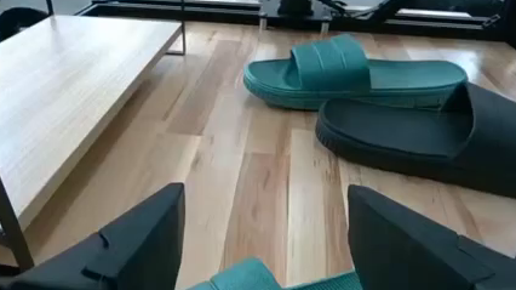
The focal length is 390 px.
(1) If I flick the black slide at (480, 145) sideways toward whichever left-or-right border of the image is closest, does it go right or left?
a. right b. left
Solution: a. right
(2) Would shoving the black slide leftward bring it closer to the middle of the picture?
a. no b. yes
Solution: b. yes
